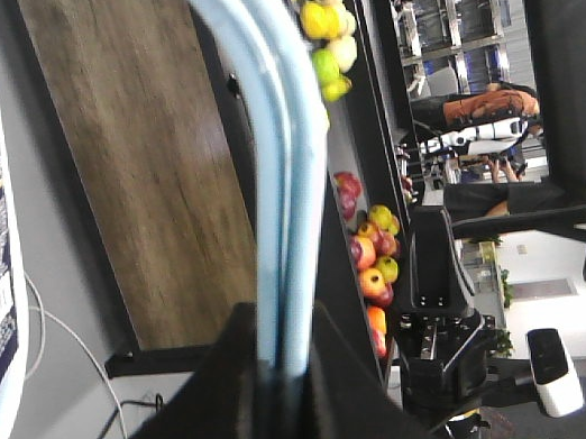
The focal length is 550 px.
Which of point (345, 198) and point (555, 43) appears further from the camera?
point (555, 43)

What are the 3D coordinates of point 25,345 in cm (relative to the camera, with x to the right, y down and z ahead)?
(-11.3, 5.3, 23.5)

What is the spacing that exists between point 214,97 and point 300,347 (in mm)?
1077

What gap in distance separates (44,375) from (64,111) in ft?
1.957

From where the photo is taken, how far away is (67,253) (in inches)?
52.32

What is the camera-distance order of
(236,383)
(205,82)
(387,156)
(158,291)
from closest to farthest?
(236,383)
(205,82)
(158,291)
(387,156)

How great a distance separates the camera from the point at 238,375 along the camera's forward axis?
0.283 feet

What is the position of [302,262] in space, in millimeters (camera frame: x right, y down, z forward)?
(2, 7, 92)

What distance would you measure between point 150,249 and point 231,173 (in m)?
0.290

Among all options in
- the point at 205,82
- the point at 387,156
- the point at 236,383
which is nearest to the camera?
the point at 236,383

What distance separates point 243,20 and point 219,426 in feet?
0.189

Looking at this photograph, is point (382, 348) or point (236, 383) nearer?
point (236, 383)

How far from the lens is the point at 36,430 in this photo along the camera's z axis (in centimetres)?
123.7

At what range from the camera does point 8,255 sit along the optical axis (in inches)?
8.20

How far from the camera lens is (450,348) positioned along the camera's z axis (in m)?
0.381

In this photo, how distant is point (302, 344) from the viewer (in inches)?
3.91

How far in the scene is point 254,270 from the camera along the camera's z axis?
1204mm

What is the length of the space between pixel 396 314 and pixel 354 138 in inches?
48.72

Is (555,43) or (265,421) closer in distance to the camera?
(265,421)

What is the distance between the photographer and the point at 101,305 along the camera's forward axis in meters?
1.411

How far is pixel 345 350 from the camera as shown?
93 millimetres

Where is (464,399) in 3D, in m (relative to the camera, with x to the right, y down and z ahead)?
(0.117, 0.123, 0.388)

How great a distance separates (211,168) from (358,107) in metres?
0.562
